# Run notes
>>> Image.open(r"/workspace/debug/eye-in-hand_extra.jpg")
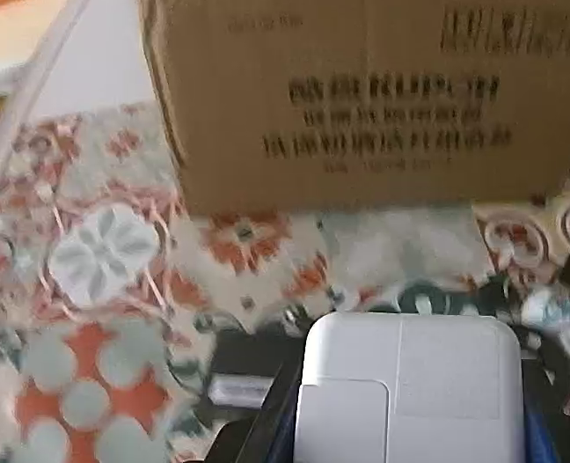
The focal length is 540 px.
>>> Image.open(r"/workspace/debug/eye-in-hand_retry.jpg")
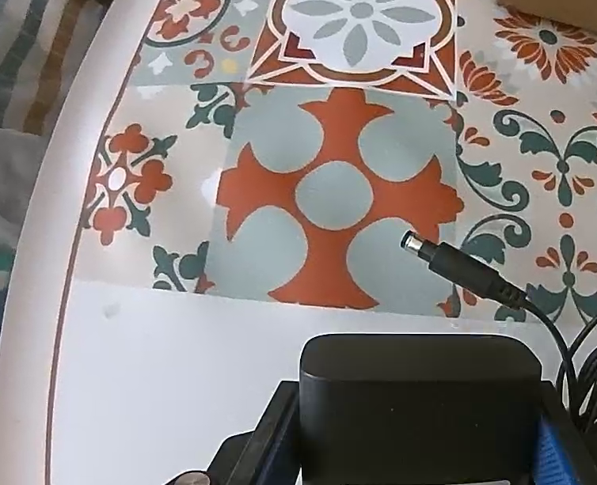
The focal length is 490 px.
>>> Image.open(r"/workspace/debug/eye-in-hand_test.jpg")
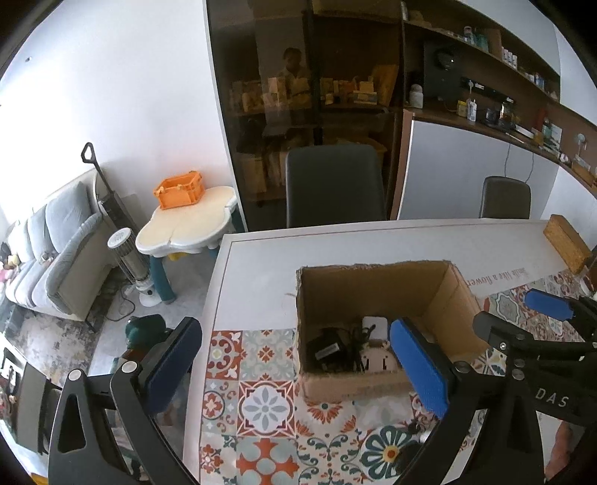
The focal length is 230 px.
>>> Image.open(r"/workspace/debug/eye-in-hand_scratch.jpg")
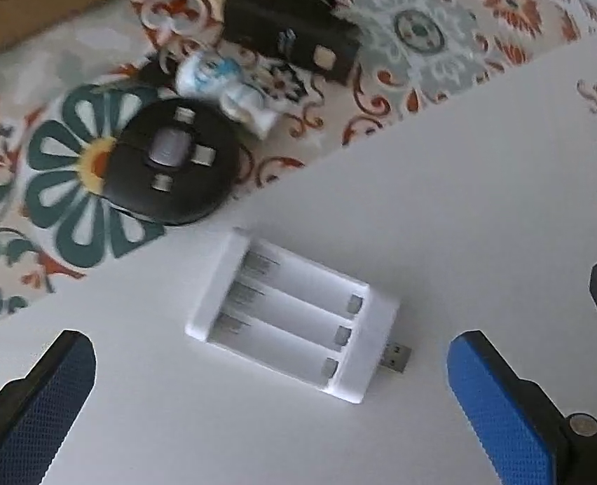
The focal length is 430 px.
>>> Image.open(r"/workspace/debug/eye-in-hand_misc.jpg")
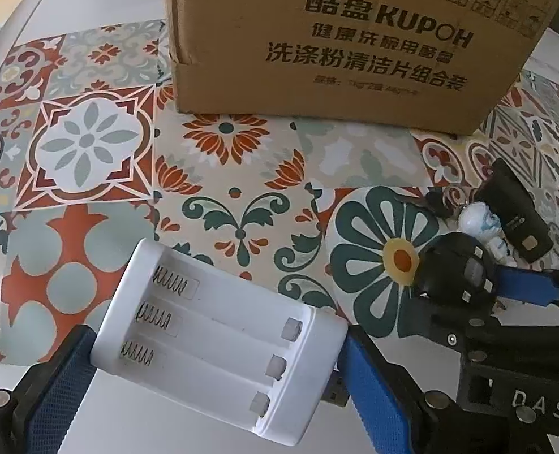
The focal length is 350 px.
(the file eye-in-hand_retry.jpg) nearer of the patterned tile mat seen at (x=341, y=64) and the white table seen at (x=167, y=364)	the white table
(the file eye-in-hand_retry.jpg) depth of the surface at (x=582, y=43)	19.7 cm
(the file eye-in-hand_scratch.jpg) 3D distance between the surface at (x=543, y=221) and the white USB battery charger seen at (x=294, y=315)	14.0 cm
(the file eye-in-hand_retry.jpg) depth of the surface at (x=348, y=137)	18.9 cm
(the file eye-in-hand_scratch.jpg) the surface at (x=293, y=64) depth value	19.9 cm
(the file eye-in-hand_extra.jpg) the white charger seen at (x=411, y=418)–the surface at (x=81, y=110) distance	40.8 cm
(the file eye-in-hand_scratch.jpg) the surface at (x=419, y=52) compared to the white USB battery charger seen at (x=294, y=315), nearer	the white USB battery charger seen at (x=294, y=315)
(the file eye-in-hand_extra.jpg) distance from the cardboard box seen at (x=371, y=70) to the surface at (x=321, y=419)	18.3 cm
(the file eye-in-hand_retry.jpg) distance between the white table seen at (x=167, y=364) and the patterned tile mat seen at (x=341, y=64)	14.1 cm
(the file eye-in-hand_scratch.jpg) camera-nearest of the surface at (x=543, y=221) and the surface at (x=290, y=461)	the surface at (x=290, y=461)
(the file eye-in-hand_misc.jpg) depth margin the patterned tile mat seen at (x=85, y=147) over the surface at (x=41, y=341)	5.4 cm
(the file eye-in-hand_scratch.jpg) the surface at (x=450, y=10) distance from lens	22.6 cm
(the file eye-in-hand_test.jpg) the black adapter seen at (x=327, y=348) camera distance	31.7 cm
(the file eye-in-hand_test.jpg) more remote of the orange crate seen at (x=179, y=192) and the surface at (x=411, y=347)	the orange crate seen at (x=179, y=192)
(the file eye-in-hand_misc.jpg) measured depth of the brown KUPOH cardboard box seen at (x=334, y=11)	15.0 cm
